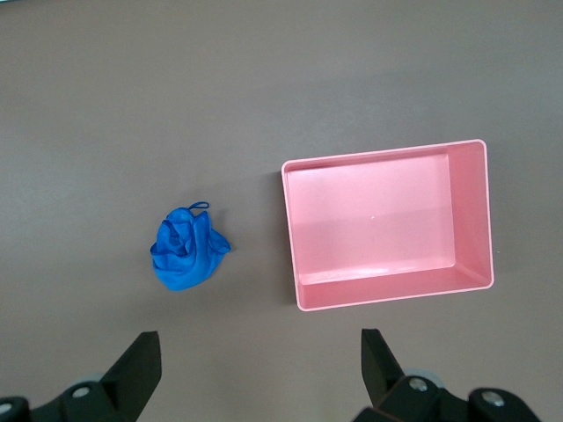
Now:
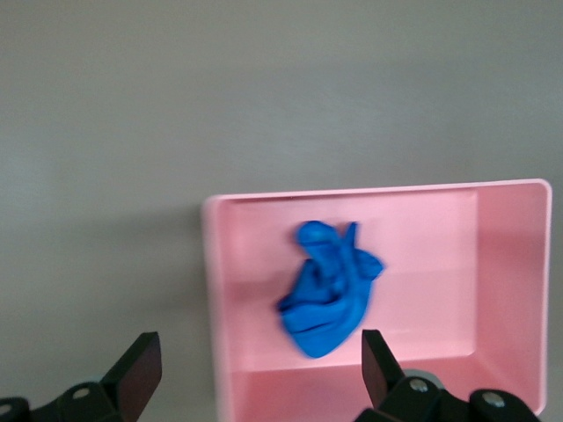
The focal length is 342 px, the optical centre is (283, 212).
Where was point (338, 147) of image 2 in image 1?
[354, 131]
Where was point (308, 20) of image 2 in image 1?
[330, 52]
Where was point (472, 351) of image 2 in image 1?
[453, 263]
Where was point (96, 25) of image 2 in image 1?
[197, 65]
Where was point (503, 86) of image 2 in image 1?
[460, 84]
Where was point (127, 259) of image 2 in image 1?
[221, 213]
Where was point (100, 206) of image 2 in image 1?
[203, 179]
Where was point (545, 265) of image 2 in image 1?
[487, 191]
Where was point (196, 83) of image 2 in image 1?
[261, 97]
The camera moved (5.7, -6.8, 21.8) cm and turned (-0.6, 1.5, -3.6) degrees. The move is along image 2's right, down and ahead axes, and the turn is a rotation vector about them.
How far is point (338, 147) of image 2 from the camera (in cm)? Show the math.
Match in image 1: (354, 131)
Lens distortion: small
Corrected for the turn = (354, 131) rotated by (0.6, -1.5, 3.6) degrees = (350, 132)
Parallax in y = 132 - 147 = -15 px
Pixels from centre = 132 - 212 = -80 px
Depth = (focal length · move down - pixels from centre · move ahead) / parallax = (342 · (-6.8) - (-80) · 21.8) / (-15) = (-2325.6 - (-1744)) / (-15) = -581.6 / (-15) = 38.8 cm
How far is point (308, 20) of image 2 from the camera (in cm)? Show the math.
Match in image 1: (330, 52)
Lens distortion: small
Corrected for the turn = (330, 52) rotated by (0.6, -1.5, 3.6) degrees = (331, 51)
Parallax in y = 51 - 20 = 31 px
Pixels from centre = 51 - 212 = -161 px
Depth = (focal length · move down - pixels from centre · move ahead) / parallax = (342 · (-6.8) - (-161) · 21.8) / 31 = (-2325.6 - (-3509.8)) / 31 = 1184.2 / 31 = 38.2 cm
